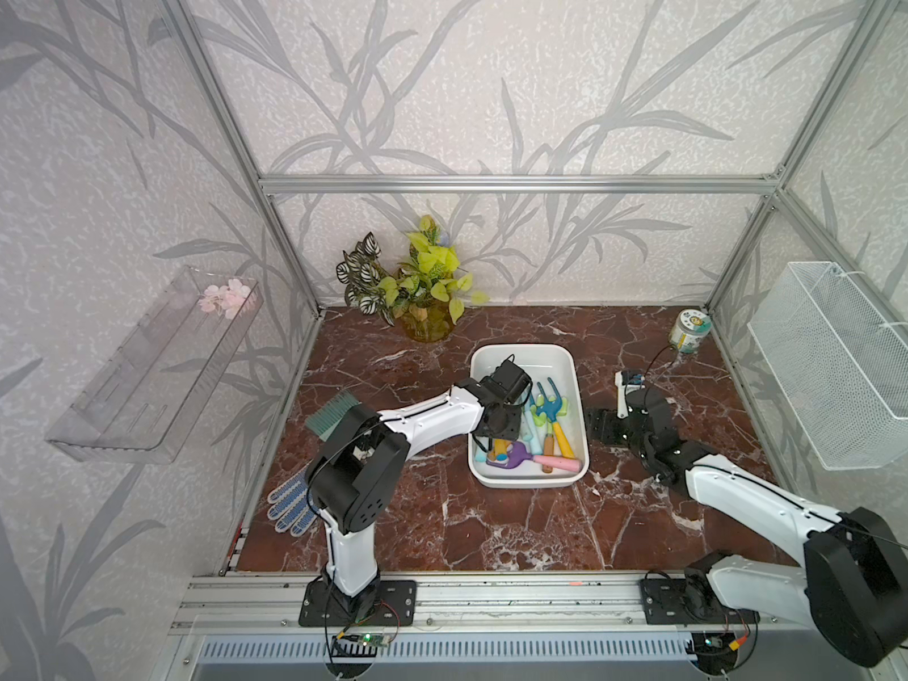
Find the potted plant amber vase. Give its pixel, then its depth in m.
(423, 297), 1.015 m
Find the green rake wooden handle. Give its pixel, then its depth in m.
(541, 416), 0.971 m
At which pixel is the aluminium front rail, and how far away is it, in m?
(205, 602), 0.763 m
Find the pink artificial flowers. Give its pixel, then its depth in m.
(227, 300), 0.782 m
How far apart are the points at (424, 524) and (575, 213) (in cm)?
79.9
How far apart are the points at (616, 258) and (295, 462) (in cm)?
95.4
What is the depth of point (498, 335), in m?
1.17
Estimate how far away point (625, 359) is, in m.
1.11
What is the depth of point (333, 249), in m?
1.12
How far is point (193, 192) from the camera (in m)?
0.79
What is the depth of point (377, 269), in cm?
98.7
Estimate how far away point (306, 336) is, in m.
1.23
